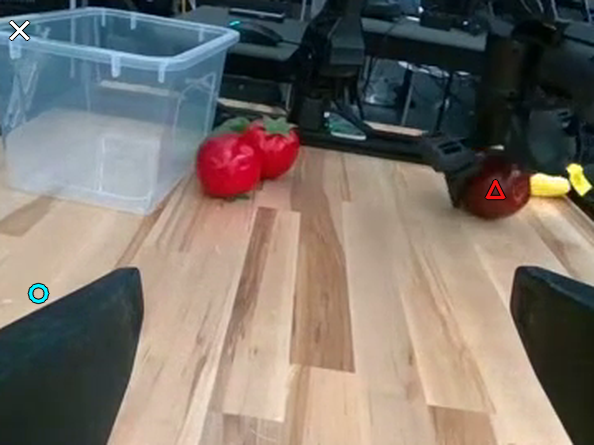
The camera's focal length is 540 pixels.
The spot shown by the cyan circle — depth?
approx. 0.372 meters
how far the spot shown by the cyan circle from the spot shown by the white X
approx. 0.273 meters
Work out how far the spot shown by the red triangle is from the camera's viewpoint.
approx. 0.583 meters
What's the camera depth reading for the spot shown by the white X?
approx. 0.490 meters
